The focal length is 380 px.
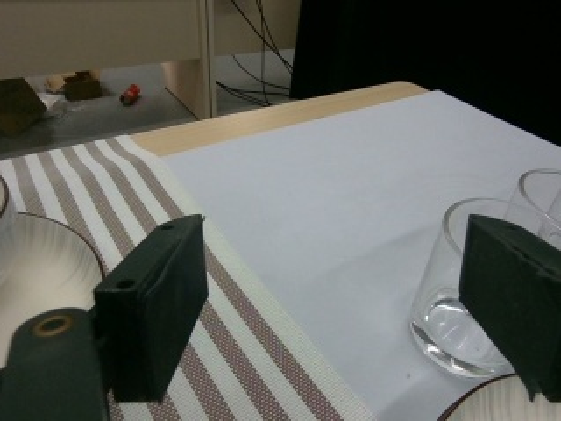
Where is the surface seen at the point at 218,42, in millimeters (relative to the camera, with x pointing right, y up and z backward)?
(-265, 719, -1646)

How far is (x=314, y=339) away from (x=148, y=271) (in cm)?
18.1

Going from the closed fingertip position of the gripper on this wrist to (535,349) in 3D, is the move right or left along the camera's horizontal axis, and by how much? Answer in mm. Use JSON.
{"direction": "right", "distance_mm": 34}

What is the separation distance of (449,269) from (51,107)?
2091mm

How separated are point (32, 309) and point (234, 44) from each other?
1.64 m

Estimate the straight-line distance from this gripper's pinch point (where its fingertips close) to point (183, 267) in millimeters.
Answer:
47

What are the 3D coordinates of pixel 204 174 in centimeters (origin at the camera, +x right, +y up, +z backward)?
(-7.1, 3.4, -36.4)

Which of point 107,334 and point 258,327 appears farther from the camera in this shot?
point 258,327

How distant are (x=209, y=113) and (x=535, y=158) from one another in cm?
159.1

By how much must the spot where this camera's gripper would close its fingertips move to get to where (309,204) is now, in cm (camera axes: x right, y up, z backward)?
(1.0, 1.3, -22.6)

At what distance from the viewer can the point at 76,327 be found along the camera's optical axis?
0.06 meters

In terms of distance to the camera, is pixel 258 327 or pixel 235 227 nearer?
pixel 258 327

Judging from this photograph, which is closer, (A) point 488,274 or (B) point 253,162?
(A) point 488,274

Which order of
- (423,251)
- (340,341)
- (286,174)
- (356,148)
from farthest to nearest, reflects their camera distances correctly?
(356,148), (286,174), (423,251), (340,341)

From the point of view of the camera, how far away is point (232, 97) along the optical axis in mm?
2116

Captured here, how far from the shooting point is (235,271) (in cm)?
27.2

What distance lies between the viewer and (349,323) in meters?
0.24

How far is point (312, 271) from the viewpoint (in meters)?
0.28

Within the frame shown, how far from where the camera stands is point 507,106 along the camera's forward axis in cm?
113.0

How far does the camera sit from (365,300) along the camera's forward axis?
259mm

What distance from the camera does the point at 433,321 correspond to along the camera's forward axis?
0.21 meters

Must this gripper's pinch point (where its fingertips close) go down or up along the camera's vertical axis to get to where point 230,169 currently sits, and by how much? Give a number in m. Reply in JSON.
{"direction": "up", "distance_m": 0.048}

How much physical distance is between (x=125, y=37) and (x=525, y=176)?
1555 millimetres

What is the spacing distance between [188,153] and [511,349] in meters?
0.35

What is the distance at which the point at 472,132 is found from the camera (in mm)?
485

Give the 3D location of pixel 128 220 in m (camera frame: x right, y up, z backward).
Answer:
(-0.120, -0.008, -0.308)

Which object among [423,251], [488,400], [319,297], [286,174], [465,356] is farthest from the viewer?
[286,174]
